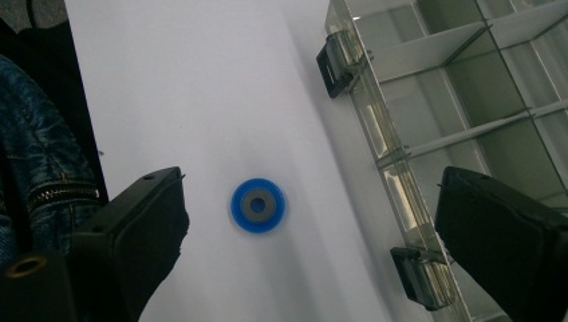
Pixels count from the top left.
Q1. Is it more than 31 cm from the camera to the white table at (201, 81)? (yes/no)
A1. No

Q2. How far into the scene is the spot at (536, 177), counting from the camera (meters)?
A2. About 0.141 m.

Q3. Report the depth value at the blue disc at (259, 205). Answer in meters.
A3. Estimated at 0.160 m.

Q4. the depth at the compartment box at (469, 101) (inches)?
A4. It's roughly 6.7 in from the lens.

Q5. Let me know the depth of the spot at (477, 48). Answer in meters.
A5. Somewhere near 0.152 m.

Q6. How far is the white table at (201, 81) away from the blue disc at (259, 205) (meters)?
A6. My estimate is 0.083 m.

